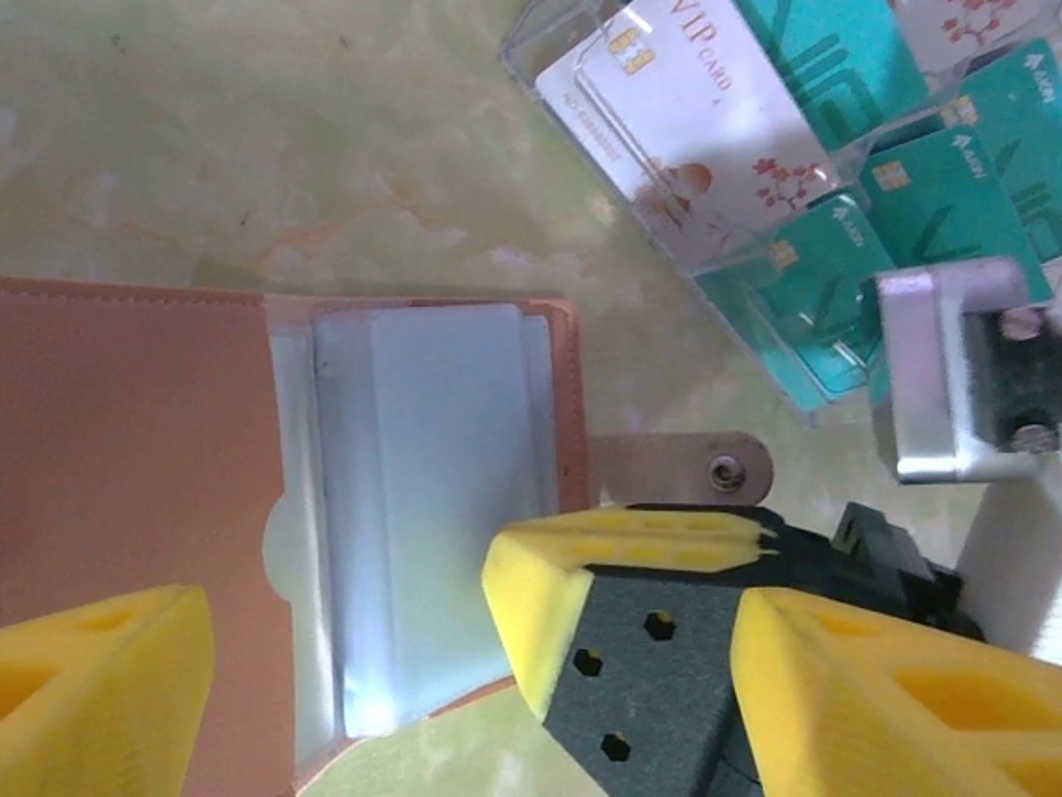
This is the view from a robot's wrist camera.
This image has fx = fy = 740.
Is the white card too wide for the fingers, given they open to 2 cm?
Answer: Yes
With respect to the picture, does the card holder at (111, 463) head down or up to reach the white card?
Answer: Up
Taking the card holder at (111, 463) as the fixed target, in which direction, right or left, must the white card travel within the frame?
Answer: Left
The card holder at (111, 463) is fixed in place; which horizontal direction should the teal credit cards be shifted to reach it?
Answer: Left
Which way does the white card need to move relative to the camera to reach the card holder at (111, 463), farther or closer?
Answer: Closer
